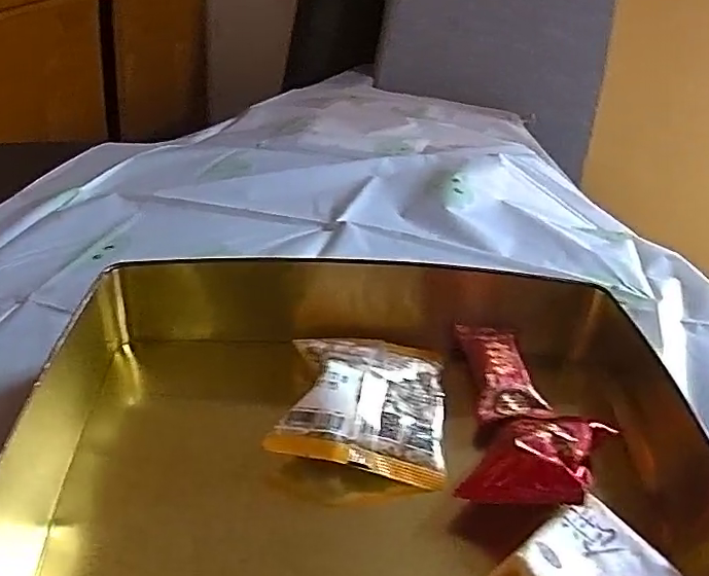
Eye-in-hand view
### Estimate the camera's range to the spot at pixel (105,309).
12.3in

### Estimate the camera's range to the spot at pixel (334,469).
10.6in

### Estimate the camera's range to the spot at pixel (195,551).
8.9in

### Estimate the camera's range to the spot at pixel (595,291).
13.3in

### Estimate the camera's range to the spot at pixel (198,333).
13.5in

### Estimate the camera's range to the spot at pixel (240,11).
55.1in

